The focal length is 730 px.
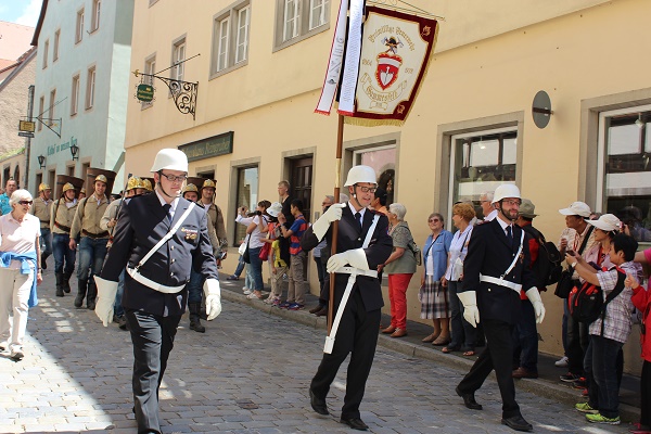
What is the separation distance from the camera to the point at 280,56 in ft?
50.4

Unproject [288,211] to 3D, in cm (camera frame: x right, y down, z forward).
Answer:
(-63, -10, 1241)

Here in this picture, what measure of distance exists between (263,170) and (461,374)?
9.07 meters

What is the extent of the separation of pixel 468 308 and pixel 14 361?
451cm

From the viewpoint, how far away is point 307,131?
14.3m

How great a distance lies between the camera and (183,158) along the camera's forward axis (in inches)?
202

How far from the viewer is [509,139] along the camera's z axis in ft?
32.1

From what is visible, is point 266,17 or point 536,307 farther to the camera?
point 266,17

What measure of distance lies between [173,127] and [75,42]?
12738mm

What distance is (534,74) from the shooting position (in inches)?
362

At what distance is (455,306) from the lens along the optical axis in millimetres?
8680

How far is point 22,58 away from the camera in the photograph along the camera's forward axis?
47125mm

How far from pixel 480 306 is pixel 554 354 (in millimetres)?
3022

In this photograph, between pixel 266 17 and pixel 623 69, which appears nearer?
pixel 623 69

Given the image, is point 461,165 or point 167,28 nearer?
point 461,165

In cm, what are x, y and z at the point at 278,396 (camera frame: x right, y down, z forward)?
(-41, 156, 638)

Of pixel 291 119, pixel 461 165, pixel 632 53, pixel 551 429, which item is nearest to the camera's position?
pixel 551 429

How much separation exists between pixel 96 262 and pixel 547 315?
21.9 feet

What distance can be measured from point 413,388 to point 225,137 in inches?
462

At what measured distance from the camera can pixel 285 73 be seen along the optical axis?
15.1 metres

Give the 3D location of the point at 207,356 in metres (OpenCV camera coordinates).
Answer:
(-1.29, 1.53, 8.05)

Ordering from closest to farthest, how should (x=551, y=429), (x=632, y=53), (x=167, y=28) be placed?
(x=551, y=429) < (x=632, y=53) < (x=167, y=28)

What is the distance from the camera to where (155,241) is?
5.01 meters
